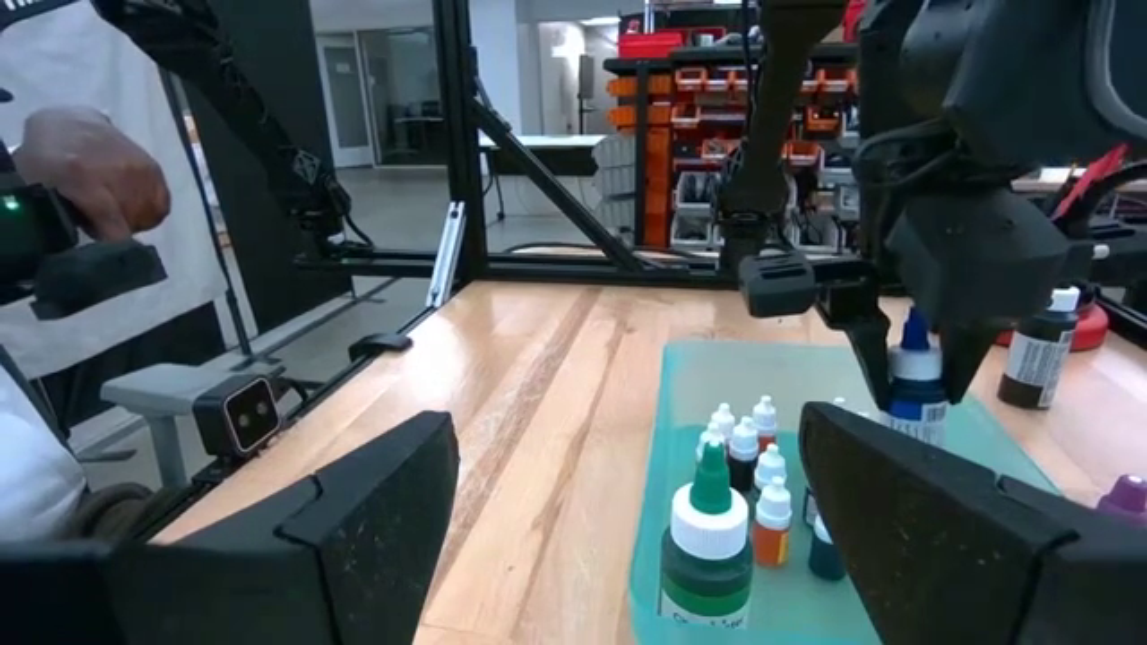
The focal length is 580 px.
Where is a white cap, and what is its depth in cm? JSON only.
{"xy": [710, 536], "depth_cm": 21.1}
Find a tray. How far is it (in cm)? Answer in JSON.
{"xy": [807, 610], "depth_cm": 27.9}
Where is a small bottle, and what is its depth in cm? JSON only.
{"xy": [1045, 332], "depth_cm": 42.4}
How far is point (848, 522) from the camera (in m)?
0.09
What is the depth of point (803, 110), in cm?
195.7
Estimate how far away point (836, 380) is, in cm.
40.1
